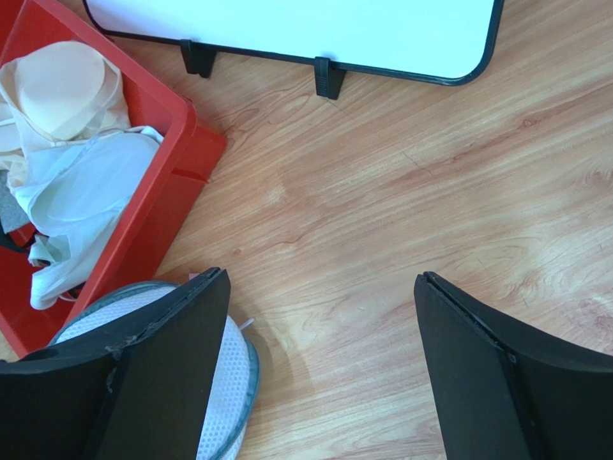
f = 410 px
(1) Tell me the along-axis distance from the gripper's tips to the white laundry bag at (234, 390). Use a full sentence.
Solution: Looking down the gripper's axis, the fingertips are behind the white laundry bag at (234, 390) by 0.026 metres.
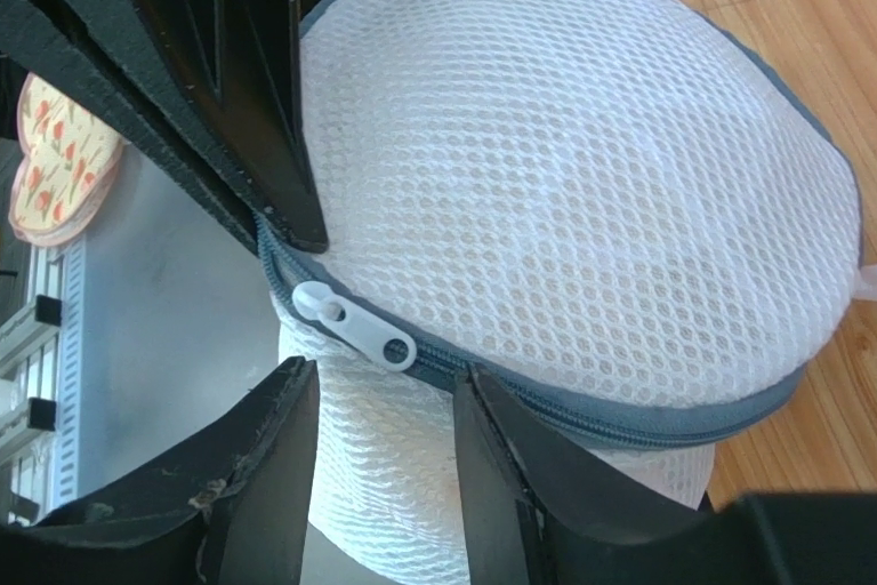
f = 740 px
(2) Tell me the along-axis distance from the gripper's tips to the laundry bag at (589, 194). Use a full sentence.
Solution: Looking down the gripper's axis, the fingertips are behind the laundry bag at (589, 194) by 0.035 metres.
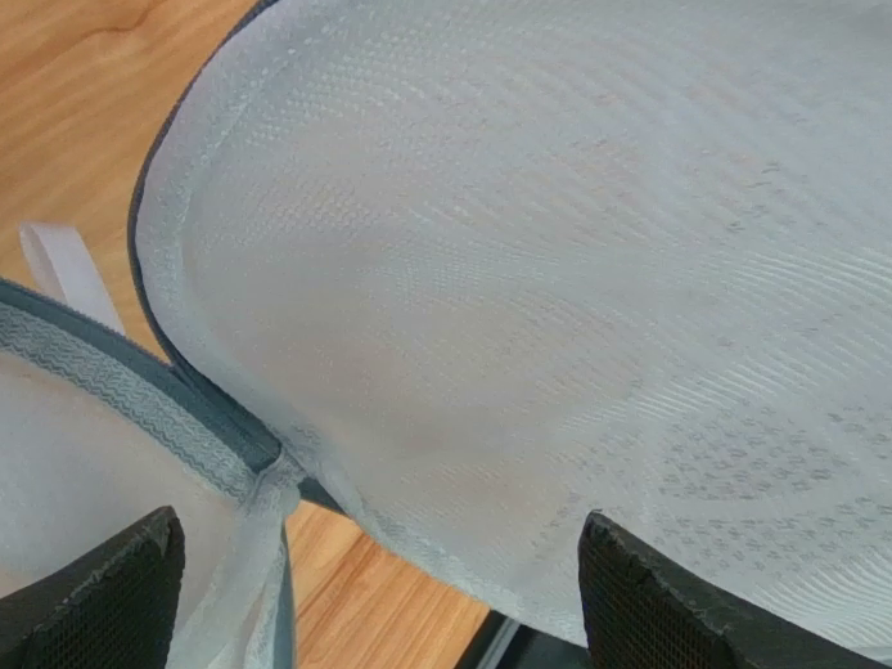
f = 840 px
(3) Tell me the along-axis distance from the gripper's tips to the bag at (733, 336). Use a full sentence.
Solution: Looking down the gripper's axis, the fingertips are behind the bag at (733, 336) by 0.016 metres.
